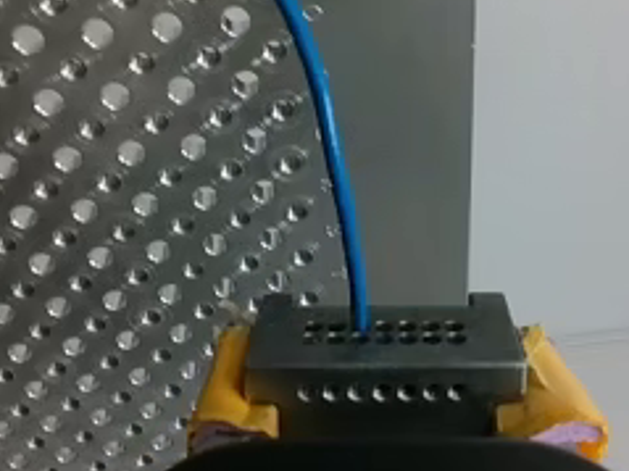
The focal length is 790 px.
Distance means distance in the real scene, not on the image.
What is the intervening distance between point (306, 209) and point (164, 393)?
0.348ft

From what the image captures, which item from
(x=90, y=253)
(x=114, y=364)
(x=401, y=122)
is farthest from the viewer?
(x=114, y=364)

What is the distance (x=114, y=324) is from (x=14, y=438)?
77 mm

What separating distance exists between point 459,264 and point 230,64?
0.114 metres

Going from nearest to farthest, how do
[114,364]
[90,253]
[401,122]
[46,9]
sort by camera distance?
[46,9], [401,122], [90,253], [114,364]

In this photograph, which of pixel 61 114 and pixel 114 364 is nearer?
pixel 61 114

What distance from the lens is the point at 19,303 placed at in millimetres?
295

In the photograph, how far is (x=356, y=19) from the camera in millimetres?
238

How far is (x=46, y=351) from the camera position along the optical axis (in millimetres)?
309

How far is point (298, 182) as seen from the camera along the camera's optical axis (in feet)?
0.891

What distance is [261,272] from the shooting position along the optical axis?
0.963 feet

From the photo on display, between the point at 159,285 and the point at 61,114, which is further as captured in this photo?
the point at 159,285

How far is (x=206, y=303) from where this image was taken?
0.301 m

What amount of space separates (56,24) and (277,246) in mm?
102

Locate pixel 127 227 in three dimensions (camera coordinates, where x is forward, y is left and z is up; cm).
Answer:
(27.9, 6.4, 0.3)

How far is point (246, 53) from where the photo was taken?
0.244 m

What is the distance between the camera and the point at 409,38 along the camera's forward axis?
0.243m

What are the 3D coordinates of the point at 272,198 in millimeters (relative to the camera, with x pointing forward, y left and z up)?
(275, 14, 13)

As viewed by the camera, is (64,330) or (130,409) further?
(130,409)

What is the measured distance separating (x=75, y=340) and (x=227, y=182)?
9.4 centimetres

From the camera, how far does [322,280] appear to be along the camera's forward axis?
0.975 feet

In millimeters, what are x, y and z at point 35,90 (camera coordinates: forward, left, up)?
(247, 84, 44)

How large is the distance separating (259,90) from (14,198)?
0.294 ft
